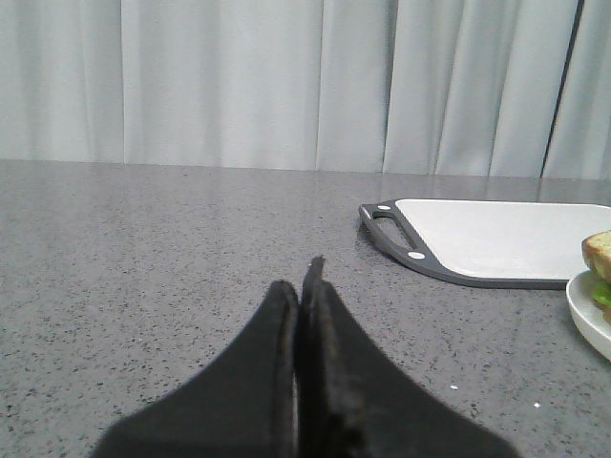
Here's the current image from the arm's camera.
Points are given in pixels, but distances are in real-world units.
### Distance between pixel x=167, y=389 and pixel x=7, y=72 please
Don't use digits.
sixty-six centimetres

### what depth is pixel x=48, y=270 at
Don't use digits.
thirty-nine centimetres

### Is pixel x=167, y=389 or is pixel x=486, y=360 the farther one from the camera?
pixel x=486, y=360

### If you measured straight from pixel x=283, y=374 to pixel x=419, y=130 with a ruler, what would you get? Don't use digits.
seventy-four centimetres

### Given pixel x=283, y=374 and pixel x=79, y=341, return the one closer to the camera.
pixel x=283, y=374

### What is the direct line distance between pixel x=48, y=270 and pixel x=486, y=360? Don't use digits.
thirty-four centimetres

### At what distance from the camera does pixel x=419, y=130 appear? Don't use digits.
seventy-eight centimetres

